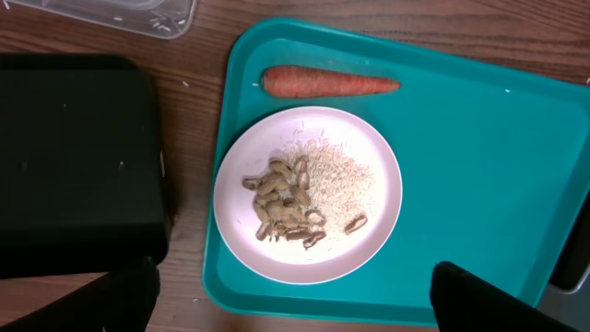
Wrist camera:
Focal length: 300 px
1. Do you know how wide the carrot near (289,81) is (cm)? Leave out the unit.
2.1
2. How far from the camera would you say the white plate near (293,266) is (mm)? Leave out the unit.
325
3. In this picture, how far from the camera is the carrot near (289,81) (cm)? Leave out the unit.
25.5
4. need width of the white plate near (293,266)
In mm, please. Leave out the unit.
187
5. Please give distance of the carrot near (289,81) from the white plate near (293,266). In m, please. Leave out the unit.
0.193
